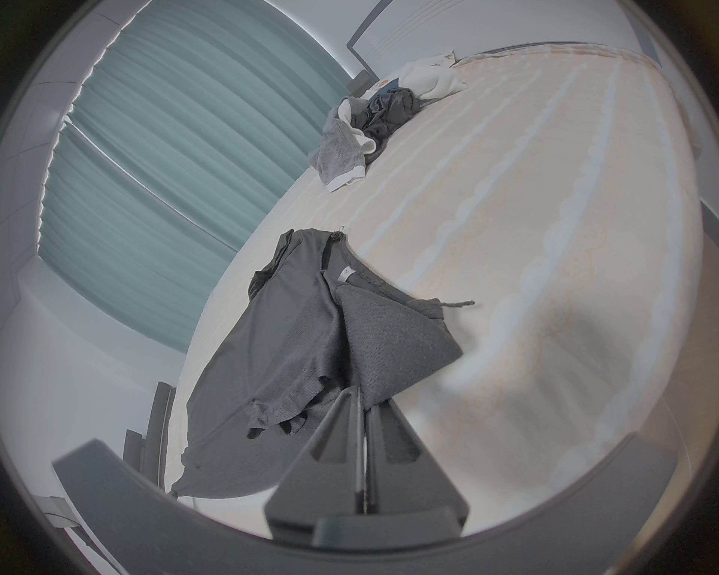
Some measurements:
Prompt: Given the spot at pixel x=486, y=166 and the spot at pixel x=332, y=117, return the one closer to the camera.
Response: the spot at pixel x=486, y=166

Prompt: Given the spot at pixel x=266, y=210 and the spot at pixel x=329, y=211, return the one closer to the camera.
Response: the spot at pixel x=329, y=211

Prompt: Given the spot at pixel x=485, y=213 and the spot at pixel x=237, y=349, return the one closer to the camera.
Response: the spot at pixel x=485, y=213

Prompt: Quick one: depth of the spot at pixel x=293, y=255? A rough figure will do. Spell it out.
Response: thirty-three centimetres

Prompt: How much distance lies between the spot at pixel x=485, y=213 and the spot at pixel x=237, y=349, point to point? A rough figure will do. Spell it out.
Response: forty centimetres

